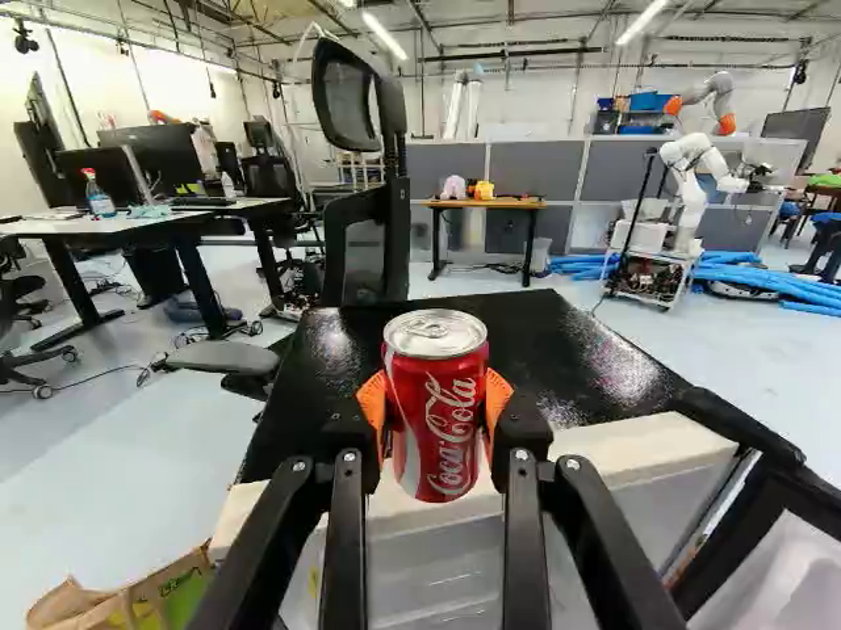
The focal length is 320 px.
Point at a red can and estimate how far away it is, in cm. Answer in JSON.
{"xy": [436, 347], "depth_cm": 15.7}
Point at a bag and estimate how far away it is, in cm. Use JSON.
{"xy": [162, 600], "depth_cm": 64.1}
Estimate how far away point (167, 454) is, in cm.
124.1
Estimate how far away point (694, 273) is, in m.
2.595
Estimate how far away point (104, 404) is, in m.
1.501
